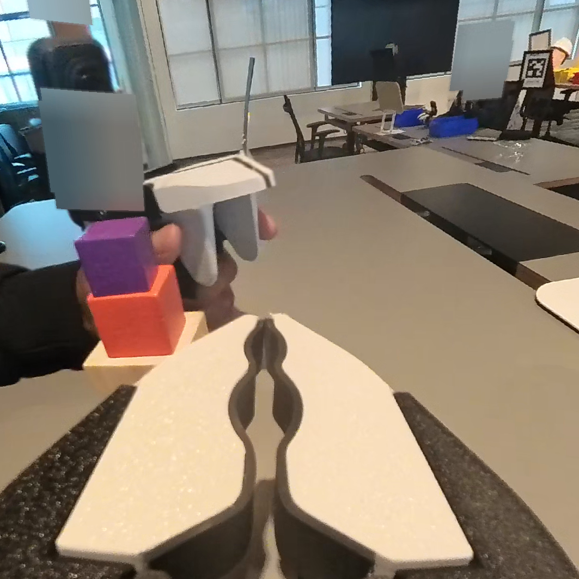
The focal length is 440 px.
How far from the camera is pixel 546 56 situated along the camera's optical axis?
4211mm

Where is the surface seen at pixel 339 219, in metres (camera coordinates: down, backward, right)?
(-0.079, -0.560, 0.059)

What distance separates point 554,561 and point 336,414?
0.040m

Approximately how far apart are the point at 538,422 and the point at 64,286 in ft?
1.012

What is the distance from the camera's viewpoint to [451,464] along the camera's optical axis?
75mm

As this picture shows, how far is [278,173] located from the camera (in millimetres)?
805

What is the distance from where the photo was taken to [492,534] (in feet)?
0.206

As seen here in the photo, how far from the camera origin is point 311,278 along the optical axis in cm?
41.5

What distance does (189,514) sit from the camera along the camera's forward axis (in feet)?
0.205

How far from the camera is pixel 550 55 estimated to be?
421.0 centimetres

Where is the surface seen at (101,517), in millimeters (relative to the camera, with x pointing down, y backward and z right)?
(35, -61, -29)

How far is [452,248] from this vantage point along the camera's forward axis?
0.450 metres

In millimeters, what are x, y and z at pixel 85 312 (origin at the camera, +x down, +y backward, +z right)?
(19, -301, -144)

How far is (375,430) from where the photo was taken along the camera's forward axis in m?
0.081
